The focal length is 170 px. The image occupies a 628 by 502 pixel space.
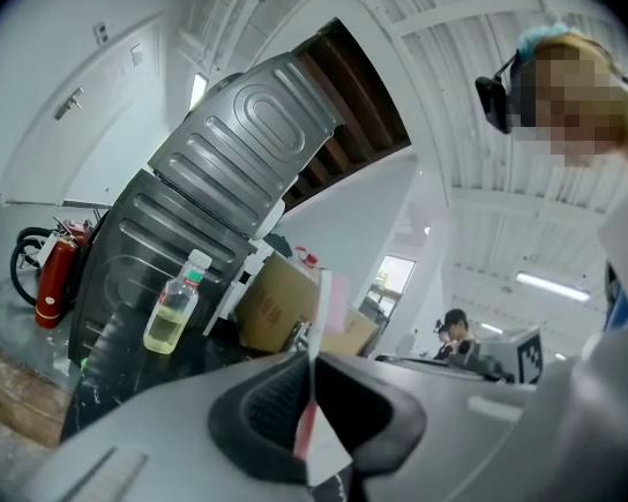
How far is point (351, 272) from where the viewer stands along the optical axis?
1314 millimetres

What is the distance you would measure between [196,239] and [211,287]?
0.198 metres

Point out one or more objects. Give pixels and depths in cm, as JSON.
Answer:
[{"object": "cardboard box", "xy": [282, 305], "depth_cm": 72.5}, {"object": "plastic bottle", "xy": [170, 309], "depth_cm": 23.9}]

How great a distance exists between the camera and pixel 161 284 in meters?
0.484

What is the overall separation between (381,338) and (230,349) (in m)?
1.693

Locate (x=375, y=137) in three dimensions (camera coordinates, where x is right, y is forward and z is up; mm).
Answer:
(622, 1566, 1145)

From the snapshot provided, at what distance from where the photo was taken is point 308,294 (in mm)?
683

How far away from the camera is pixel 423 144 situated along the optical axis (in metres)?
1.317

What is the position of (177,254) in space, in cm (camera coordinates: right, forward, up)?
(-47.7, 51.2, -0.4)

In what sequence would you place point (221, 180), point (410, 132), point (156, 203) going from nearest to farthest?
1. point (156, 203)
2. point (221, 180)
3. point (410, 132)

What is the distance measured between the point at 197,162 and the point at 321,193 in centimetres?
175.7

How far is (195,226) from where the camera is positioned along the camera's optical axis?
0.539 m

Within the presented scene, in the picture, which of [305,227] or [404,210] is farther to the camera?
[305,227]

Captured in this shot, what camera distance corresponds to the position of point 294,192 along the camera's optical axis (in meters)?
2.107

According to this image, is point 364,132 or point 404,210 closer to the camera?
point 404,210

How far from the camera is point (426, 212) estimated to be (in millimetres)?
2003

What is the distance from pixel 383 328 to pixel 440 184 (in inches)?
64.57

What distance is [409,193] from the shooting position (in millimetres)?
1412
